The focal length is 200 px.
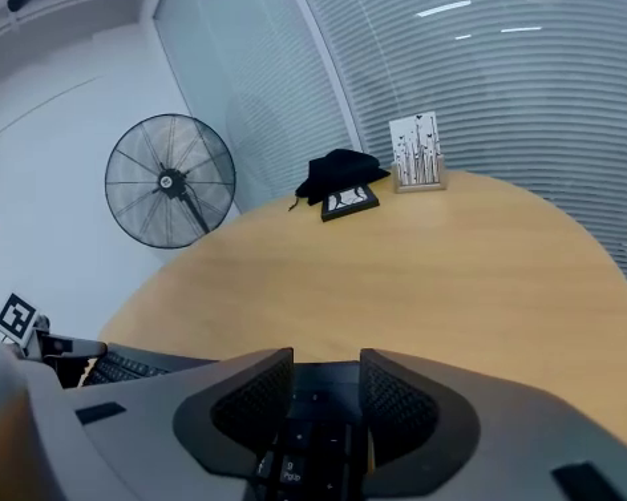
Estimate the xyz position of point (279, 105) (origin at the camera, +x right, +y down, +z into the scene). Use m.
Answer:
(-0.150, -0.604, 0.729)

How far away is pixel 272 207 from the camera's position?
657 millimetres

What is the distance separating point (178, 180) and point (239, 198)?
0.430 m

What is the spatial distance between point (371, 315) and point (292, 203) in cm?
49.0

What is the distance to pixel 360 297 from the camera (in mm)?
187

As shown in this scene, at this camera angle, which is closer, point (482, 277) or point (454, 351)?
point (454, 351)

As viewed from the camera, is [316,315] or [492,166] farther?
[492,166]

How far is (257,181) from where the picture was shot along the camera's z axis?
1.121 meters

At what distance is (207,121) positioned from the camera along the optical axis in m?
1.061

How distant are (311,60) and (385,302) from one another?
0.800 m

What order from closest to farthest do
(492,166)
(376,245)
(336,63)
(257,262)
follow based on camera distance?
(376,245) < (257,262) < (492,166) < (336,63)

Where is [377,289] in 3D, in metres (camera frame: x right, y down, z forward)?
(0.062, 0.038, 0.186)

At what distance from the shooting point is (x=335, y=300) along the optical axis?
0.643ft

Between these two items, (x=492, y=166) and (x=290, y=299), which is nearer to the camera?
(x=290, y=299)

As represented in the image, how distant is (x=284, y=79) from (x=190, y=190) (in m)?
0.800

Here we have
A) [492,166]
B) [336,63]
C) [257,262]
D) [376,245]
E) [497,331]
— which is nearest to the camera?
[497,331]

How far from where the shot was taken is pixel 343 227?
1.080ft

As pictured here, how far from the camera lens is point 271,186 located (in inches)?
42.21

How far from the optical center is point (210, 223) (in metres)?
1.156

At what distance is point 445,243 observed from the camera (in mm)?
197

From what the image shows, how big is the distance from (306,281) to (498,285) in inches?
7.92

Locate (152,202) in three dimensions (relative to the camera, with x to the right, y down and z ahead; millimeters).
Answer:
(-929, -268, 977)

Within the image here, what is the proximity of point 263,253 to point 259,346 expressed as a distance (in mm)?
209
